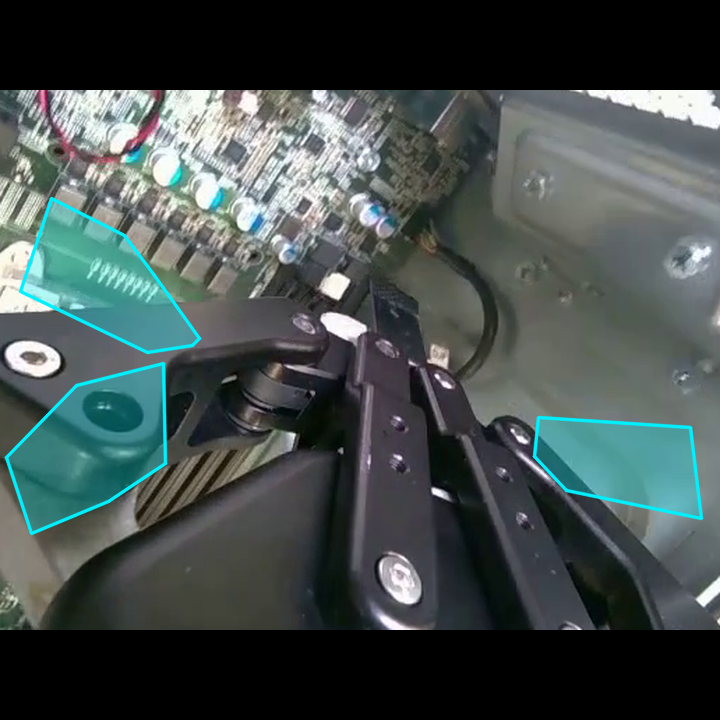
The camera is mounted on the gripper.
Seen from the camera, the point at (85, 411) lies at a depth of 6.9 cm.
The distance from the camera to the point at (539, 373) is 17.1 cm.
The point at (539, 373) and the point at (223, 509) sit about 12.5 cm from each other.
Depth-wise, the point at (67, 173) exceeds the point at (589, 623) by 7.7 cm.
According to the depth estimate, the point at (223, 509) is 7.0 cm from the camera.
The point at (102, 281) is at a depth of 17.1 cm.
